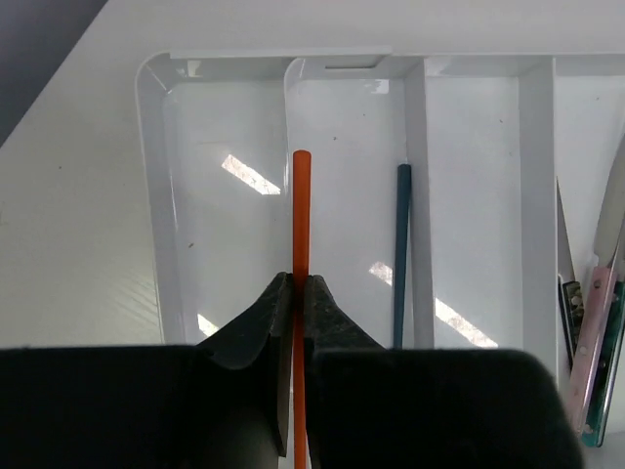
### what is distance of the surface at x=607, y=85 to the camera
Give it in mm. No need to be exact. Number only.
264

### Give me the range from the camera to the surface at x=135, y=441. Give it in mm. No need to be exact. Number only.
29

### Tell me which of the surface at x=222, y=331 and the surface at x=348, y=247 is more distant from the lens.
surface at x=348, y=247

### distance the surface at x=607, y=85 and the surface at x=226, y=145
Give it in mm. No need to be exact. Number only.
265

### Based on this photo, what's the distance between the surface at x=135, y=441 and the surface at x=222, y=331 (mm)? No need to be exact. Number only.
61

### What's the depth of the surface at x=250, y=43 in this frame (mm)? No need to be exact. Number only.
234

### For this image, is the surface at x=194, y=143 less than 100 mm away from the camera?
no

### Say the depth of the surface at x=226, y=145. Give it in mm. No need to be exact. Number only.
235

